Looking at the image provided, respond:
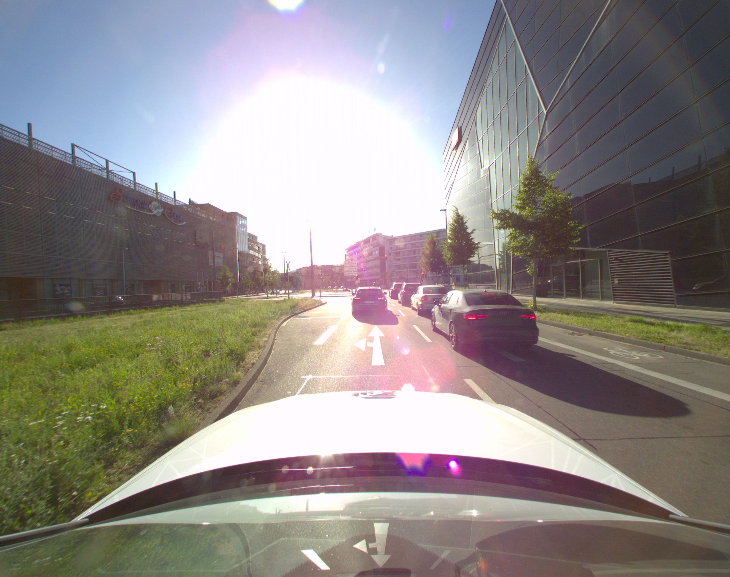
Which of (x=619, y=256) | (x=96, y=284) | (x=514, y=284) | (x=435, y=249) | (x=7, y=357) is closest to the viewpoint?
(x=7, y=357)

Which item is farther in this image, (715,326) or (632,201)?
(632,201)

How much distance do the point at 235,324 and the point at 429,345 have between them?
6.59 metres

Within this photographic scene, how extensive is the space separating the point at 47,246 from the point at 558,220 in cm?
5946

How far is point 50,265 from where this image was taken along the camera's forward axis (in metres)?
39.1

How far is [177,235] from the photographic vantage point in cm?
6371

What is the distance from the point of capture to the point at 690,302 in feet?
33.6

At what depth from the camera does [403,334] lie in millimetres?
8352

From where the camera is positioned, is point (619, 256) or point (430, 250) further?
point (430, 250)

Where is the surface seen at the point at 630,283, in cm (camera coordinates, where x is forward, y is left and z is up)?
(1266, -1206, 14)

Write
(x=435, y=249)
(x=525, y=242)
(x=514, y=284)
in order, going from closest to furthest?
1. (x=525, y=242)
2. (x=514, y=284)
3. (x=435, y=249)

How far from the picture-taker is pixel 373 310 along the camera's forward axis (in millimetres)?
13222

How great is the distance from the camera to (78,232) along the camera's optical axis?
42650mm

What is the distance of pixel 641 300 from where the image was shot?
1209 cm

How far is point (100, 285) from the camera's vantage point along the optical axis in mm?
45990

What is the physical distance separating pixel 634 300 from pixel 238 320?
17.5 m

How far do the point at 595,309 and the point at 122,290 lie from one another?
67.0 m

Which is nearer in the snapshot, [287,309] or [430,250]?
[287,309]

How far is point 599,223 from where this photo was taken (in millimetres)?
14202

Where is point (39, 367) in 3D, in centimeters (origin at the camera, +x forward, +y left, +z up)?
(521, 632, -151)

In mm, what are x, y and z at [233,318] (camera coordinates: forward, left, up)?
(11957, 5999, -1365)

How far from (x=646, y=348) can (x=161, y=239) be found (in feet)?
245

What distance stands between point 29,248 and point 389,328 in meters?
54.4
